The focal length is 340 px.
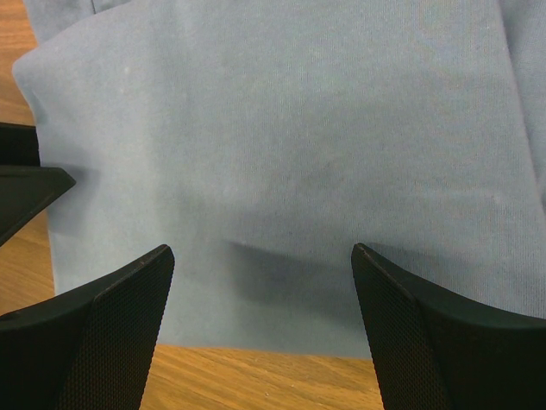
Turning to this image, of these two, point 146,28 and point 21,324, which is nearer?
point 21,324

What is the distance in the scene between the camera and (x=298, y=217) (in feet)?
0.522

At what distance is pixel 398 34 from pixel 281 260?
11.2 centimetres

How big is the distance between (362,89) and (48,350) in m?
0.137

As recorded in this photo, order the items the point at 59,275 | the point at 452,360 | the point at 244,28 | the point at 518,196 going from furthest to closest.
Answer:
the point at 59,275, the point at 244,28, the point at 518,196, the point at 452,360

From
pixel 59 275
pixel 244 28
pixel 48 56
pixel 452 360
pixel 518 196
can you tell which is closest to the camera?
pixel 452 360

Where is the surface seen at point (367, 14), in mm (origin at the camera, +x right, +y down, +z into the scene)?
(40, -81, 142)

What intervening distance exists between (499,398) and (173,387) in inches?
9.20

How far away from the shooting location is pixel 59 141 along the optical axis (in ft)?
0.703

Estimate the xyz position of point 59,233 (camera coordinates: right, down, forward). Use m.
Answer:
(-0.140, 0.019, 0.220)

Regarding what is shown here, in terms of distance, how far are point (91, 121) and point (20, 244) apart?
0.173 m

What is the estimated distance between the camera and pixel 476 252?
0.138 metres

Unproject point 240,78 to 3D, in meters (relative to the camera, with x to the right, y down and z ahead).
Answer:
(-0.016, -0.060, 0.161)

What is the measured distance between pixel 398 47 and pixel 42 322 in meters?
0.151

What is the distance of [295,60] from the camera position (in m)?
0.152

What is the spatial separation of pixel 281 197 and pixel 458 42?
0.097 meters

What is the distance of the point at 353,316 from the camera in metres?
0.155

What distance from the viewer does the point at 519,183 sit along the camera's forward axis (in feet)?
0.439

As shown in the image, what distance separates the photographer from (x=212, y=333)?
0.185 meters

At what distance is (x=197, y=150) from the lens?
174 mm

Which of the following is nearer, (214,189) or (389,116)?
(389,116)

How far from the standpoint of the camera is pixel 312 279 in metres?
0.160

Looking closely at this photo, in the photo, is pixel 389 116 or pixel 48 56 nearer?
pixel 389 116
